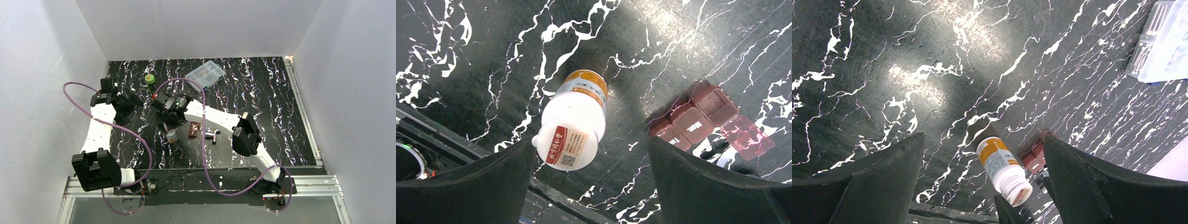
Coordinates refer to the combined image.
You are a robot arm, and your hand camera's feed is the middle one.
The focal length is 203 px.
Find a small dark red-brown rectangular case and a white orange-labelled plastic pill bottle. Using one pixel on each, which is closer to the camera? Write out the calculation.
Small dark red-brown rectangular case: at (694, 119), depth ≈ 20.6 cm
White orange-labelled plastic pill bottle: at (571, 126), depth ≈ 12.4 cm
Depths: 12.4 < 20.6
Answer: white orange-labelled plastic pill bottle
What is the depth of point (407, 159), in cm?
26.4
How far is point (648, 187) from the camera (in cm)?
28.3
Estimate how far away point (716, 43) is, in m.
0.19
